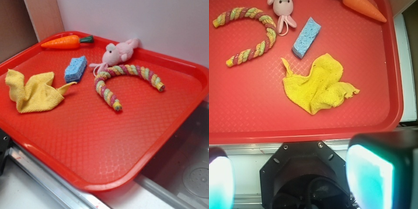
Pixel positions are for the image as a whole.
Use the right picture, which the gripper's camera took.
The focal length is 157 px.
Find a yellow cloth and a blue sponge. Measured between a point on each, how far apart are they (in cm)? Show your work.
Yellow cloth: pixel (321, 83), depth ≈ 27.6 cm
Blue sponge: pixel (306, 36), depth ≈ 27.1 cm
Gap in the image plane ≈ 8.6 cm
Depth gap = 27.6 − 27.1 = 0.5 cm
Total distance = √(gap in the image plane² + depth gap²) = √(8.6² + 0.5²) = 8.6 cm
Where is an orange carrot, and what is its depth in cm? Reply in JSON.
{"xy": [364, 5], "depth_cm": 27.6}
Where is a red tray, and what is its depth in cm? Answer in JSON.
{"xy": [242, 123], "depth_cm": 28.1}
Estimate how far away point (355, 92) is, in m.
0.284
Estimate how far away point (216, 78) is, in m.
0.284
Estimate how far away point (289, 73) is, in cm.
27.3
